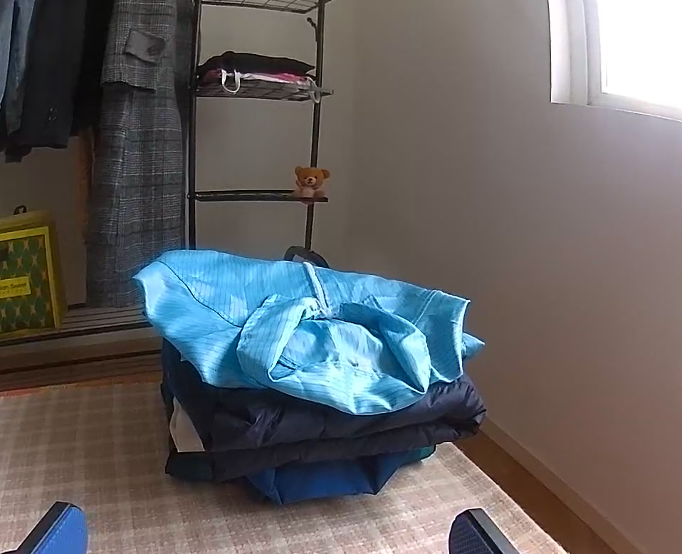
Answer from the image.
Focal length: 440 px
Prompt: Can you tell how far pixel column 305, row 3 is from the camera? Report lengths in inches.
Response: 49.3

Prompt: I need to know which of pixel column 483, row 482 and pixel column 315, row 133 is farther from the camera.
Response: pixel column 315, row 133

Prompt: What's the z-distance of pixel column 42, row 188 from the camera? Report lengths in inches.
Response: 41.6

Prompt: I'd like to know how much farther pixel column 231, row 228 is than pixel column 623, row 231 from where the camera is. Report lengths in inches.
Response: 25.7

Prompt: Compute the depth of pixel column 347, row 461 in camera coordinates. Report lengths in inches.
Response: 16.2

